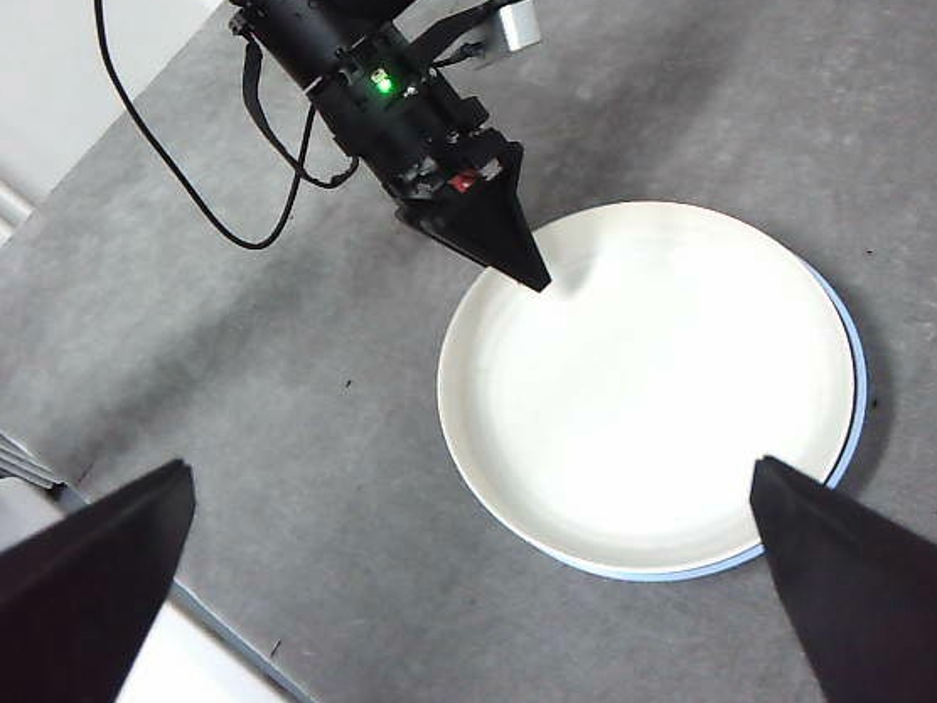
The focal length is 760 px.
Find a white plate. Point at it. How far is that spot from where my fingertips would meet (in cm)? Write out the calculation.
Where the fingertips would meet: at (478, 481), depth ≈ 12.3 cm
White plate: at (614, 402), depth ≈ 40.4 cm
Forward = object depth − fingertip depth = 40.4 − 12.3 = 28.1 cm
Right of the fingertips ≈ 7.5 cm
Down from the fingertips ≈ 2.5 cm
Total distance = √(forward² + right² + down²) = √(28.1² + 7.5² + 2.5²) = 29.2 cm
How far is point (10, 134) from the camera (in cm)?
127.0
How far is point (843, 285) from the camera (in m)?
0.398
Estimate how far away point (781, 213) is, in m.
0.436
